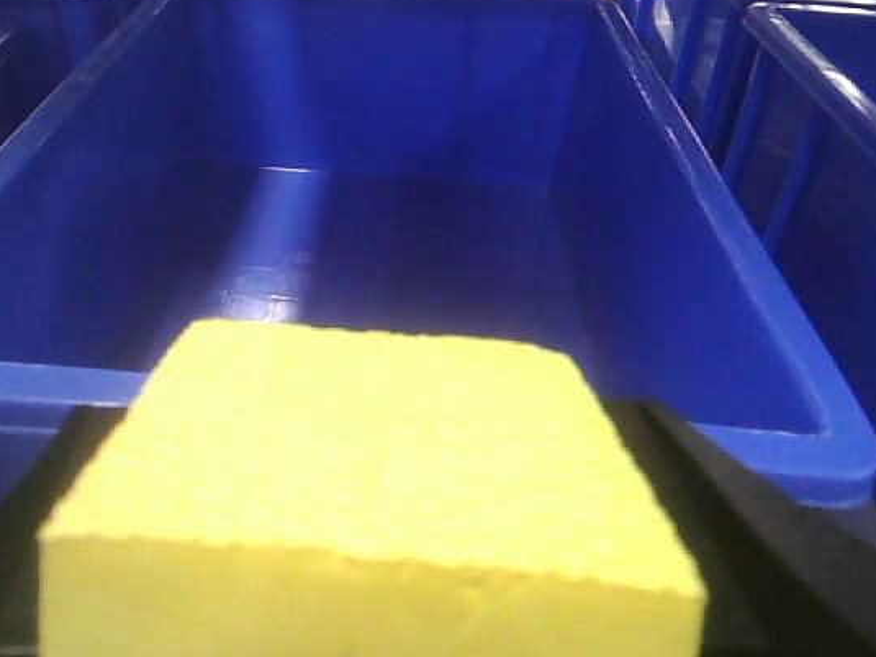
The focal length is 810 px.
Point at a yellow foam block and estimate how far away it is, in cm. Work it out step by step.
Location: (307, 492)
Edges: (74, 489), (649, 489)
Span in pixels = 649 - 74 = 575 px
Actual span: about 5.5 cm
Depth = focal length * actual span / span in pixels = 810 * 5.5 / 575 = 7.7 cm
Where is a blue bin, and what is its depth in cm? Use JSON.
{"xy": [277, 149], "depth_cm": 71.1}
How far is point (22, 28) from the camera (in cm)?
55.7
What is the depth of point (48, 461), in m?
0.093
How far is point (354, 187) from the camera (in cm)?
70.0
